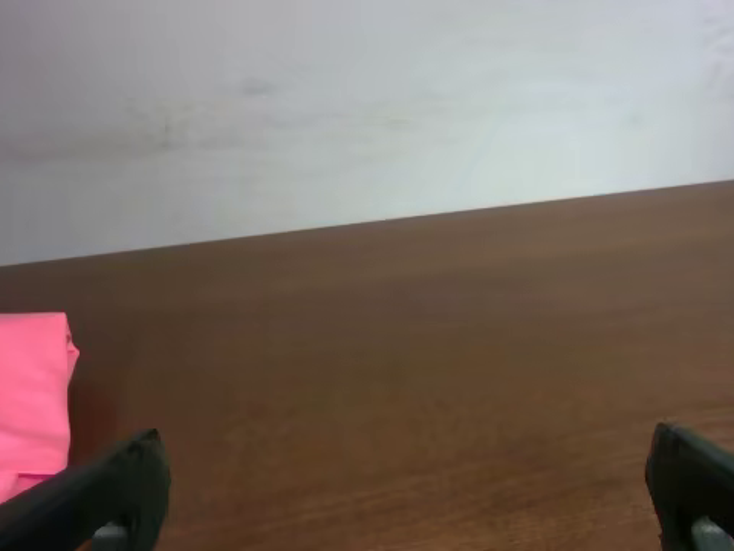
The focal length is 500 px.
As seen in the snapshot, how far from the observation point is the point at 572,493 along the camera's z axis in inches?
10.57

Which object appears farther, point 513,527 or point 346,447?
point 346,447

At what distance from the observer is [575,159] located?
619 millimetres

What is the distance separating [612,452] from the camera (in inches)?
11.39

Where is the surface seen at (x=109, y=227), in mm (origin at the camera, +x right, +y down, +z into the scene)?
(-299, -56, 606)

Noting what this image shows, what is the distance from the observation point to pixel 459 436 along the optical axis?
315mm

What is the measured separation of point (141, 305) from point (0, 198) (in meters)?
0.227

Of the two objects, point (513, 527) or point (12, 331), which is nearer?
point (513, 527)

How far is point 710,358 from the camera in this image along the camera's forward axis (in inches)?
13.77

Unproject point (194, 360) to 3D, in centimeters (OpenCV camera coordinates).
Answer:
(-13.9, 6.9, 41.8)

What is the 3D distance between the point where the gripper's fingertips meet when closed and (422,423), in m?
0.245

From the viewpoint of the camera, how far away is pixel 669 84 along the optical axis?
0.583m

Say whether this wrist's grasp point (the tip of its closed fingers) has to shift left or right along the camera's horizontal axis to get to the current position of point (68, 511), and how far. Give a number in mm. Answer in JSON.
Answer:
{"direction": "left", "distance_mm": 49}

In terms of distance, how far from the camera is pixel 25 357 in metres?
0.352

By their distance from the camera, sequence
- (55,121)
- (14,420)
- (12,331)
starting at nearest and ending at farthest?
(14,420)
(12,331)
(55,121)

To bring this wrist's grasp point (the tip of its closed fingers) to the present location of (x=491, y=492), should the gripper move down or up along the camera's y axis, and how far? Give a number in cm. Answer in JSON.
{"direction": "down", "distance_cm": 9.0}

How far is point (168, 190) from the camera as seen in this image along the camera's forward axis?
592 millimetres

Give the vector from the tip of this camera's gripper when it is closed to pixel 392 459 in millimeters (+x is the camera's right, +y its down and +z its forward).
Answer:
(8, 80, 211)

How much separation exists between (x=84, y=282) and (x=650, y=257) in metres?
0.598

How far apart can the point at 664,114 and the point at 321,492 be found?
60.8 centimetres

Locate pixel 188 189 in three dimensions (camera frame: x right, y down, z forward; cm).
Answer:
(-20.4, -10.0, 59.3)

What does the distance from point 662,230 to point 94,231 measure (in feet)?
2.163

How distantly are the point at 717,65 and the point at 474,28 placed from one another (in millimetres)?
320

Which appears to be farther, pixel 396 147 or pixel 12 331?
pixel 396 147

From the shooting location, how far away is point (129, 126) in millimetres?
555

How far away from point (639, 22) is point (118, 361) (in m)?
0.647

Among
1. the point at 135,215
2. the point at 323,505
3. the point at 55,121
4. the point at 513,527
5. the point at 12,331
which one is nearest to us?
the point at 513,527
